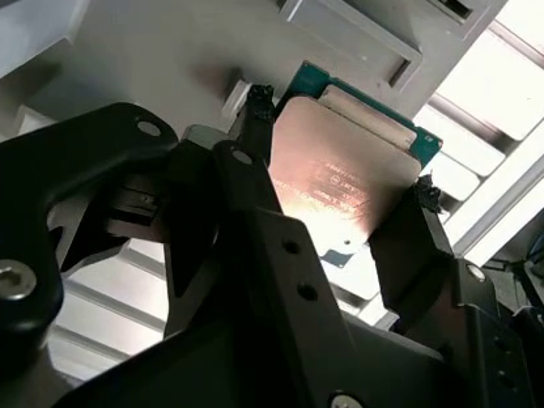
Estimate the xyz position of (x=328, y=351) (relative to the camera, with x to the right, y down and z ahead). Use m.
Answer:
(0.008, 0.020, 0.069)

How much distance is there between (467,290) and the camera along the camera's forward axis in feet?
0.35

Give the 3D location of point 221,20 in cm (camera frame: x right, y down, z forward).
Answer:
(-2.0, -7.4, 20.9)

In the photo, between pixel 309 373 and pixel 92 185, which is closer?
pixel 309 373

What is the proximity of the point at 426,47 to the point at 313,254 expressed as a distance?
151mm

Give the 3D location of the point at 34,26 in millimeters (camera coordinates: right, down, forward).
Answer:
(-79, -59, 175)

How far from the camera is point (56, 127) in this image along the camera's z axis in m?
0.10

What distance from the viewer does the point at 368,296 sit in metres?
0.29

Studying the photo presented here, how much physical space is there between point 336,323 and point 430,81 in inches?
6.56

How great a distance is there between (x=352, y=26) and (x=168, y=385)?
16.5 centimetres

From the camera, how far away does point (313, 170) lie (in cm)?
14.1

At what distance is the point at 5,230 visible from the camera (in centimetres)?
7.1

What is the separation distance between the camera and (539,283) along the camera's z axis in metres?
1.30

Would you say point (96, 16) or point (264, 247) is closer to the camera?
point (264, 247)

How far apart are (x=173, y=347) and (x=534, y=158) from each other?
222 mm

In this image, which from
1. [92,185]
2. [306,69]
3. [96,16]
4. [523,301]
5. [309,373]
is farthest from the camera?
[523,301]

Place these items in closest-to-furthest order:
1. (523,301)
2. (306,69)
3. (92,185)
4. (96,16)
(92,185) < (306,69) < (96,16) < (523,301)

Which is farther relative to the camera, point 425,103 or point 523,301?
point 523,301

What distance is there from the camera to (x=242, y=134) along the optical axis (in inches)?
4.85

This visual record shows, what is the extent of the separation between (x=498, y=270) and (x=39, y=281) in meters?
1.29

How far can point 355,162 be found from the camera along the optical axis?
13.9 centimetres

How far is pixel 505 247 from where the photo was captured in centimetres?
130.6

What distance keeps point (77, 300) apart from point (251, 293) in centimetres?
25.6
